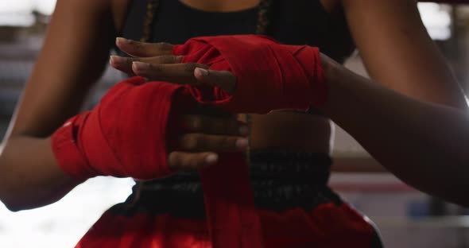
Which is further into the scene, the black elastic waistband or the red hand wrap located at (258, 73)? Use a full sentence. Checking the black elastic waistband against the red hand wrap located at (258, 73), the farther from the camera turns out to be the black elastic waistband.
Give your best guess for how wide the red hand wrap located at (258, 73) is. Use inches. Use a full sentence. The true width of the red hand wrap located at (258, 73) is 3.1 inches.
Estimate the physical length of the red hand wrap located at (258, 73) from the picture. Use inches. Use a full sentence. Tip to tip, the red hand wrap located at (258, 73) measures about 6.4 inches.
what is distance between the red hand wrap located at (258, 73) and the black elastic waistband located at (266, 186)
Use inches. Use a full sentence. A straight line from the red hand wrap located at (258, 73) to the black elastic waistband located at (266, 186) would be 9.8 inches long.
